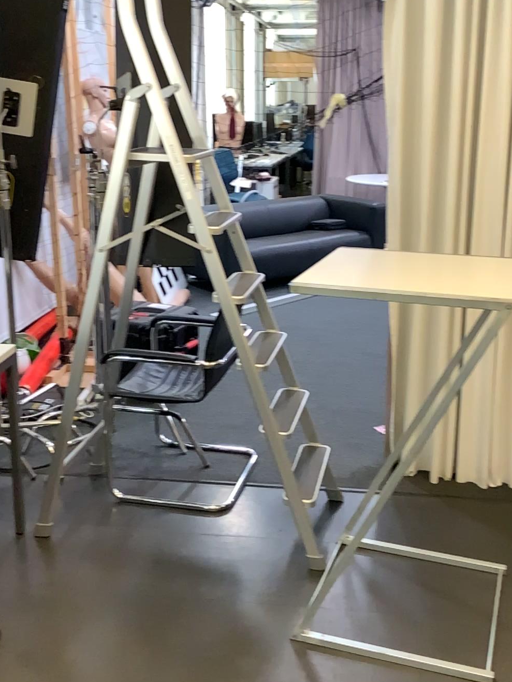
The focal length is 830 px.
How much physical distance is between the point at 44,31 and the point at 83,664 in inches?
97.7

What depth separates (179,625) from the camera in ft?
8.56

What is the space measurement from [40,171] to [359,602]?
7.18 feet

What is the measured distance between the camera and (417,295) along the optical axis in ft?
7.18

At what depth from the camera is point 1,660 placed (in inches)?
96.9

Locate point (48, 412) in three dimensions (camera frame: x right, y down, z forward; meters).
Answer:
(-0.99, 0.34, 3.97)

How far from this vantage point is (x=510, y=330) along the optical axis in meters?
3.31

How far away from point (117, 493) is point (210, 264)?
1144 mm

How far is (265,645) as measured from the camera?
2520mm

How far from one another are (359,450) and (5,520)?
162 cm

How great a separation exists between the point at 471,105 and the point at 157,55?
120 cm

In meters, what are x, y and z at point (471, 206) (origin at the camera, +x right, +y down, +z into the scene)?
(0.85, -0.53, 3.22)

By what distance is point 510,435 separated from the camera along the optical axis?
3.44m

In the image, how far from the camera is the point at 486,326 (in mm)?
2161

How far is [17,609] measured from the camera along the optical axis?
106 inches

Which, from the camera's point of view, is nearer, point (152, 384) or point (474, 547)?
point (474, 547)

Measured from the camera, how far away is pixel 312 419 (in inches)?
171

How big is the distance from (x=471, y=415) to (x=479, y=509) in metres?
0.37

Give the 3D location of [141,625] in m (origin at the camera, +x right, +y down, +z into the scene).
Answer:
(-0.35, 0.87, 2.61)

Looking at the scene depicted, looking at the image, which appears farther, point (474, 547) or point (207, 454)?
point (207, 454)
